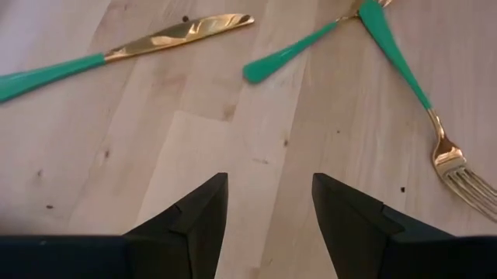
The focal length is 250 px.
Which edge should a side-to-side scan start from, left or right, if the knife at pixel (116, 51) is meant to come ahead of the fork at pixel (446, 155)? Left.
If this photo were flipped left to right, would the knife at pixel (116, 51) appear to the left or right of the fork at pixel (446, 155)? Right.
